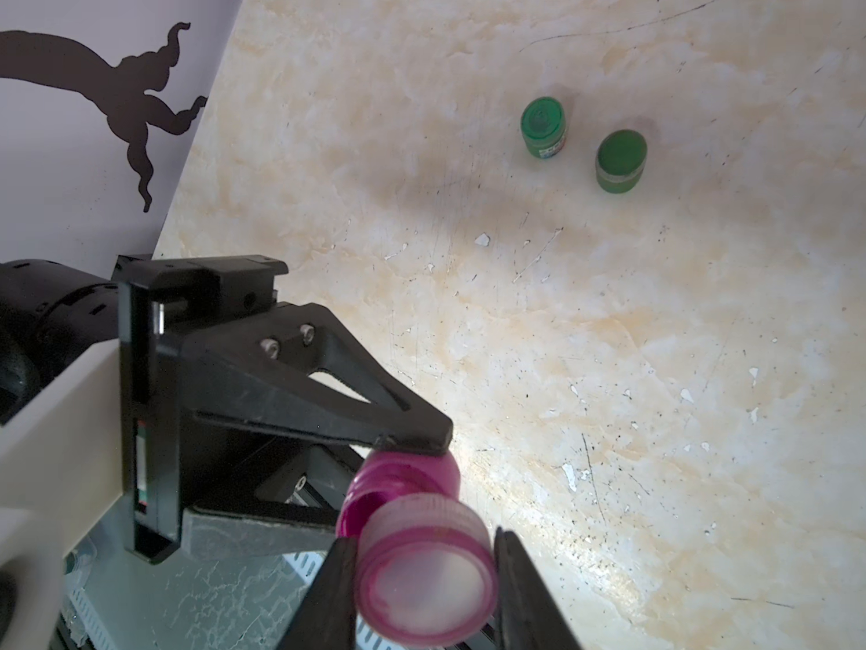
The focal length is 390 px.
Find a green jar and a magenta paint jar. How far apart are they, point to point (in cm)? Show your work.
Green jar: at (544, 117), depth ≈ 30.6 cm
Magenta paint jar: at (424, 585), depth ≈ 8.5 cm
Difference in the image plane ≈ 23.2 cm
Depth difference = 30.6 - 8.5 = 22.1 cm
Total distance = √(difference in the image plane² + depth difference²) = √(23.2² + 22.1²) = 32.0 cm
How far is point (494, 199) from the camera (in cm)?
35.8
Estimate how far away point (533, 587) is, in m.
0.075
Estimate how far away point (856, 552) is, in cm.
24.9
